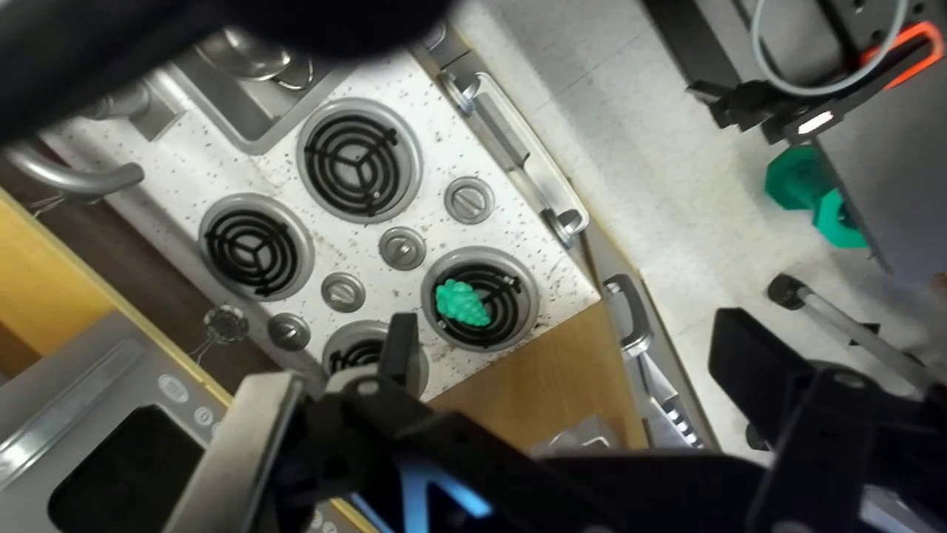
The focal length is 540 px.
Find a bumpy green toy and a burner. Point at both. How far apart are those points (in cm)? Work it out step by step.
Bumpy green toy: at (462, 308), depth ≈ 56.6 cm
Burner: at (359, 160), depth ≈ 56.4 cm
Offset in the image plane ≈ 18.7 cm
Depth offset = 56.6 - 56.4 = 0.2 cm
Straight-line distance = sqrt(offset in the image plane^2 + depth offset^2) = sqrt(18.7^2 + 0.2^2) = 18.7 cm
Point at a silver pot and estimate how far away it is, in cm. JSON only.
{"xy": [254, 60], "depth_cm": 54.7}
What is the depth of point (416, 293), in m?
0.630
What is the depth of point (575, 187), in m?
1.136
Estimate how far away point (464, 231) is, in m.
0.592
